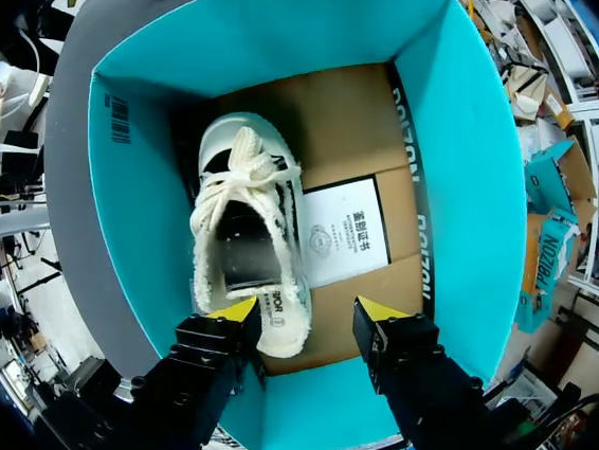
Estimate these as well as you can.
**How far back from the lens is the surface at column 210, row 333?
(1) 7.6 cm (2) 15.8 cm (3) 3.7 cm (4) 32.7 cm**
1

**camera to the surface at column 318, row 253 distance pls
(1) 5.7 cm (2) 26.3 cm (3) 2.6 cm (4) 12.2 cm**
2

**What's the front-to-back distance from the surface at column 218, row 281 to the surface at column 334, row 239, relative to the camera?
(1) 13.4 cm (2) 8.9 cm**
2

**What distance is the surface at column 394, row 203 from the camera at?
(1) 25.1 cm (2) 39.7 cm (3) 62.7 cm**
1

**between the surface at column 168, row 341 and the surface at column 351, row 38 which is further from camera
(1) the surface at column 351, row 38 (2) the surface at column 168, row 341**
1

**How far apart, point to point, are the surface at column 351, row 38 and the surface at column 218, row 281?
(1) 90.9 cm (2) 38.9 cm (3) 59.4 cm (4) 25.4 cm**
4

